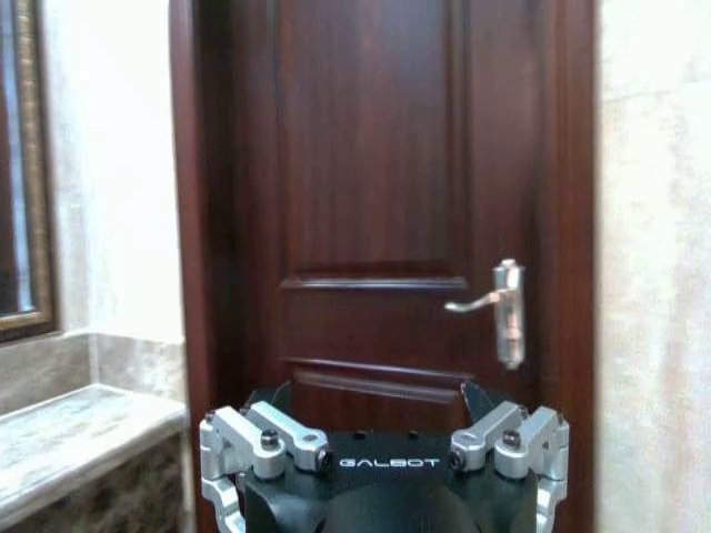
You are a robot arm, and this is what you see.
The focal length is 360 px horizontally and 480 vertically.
Looking at pixel (644, 356) and pixel (398, 228), what sits nearer the lens is pixel (644, 356).
The camera is separated from pixel (157, 372) by 89 centimeters.
Pixel (136, 292) sits 94 centimeters from the camera.
By my estimate, pixel (332, 88) is 79 centimeters from the camera.
